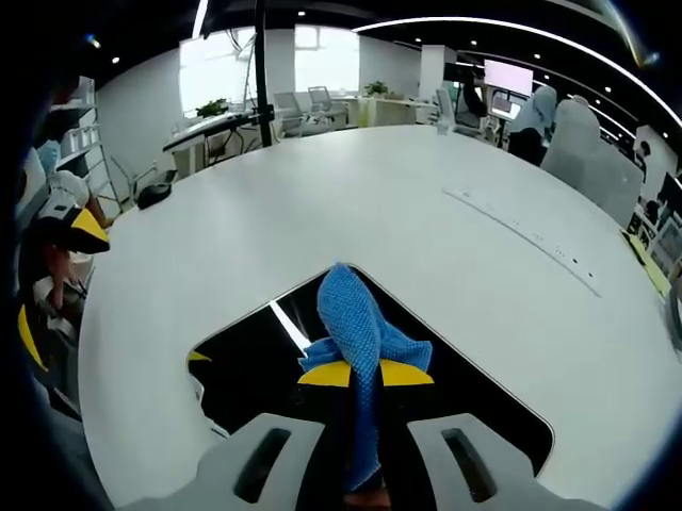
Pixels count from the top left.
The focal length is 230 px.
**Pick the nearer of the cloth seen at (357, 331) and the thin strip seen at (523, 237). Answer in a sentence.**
It's the cloth.

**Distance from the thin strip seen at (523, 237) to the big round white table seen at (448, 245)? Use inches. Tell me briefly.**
About 5.1 inches.

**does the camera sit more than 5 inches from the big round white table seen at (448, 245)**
Yes.

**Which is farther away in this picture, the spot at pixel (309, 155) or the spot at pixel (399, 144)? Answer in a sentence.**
It would be the spot at pixel (399, 144).

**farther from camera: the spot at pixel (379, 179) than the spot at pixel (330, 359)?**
Yes.

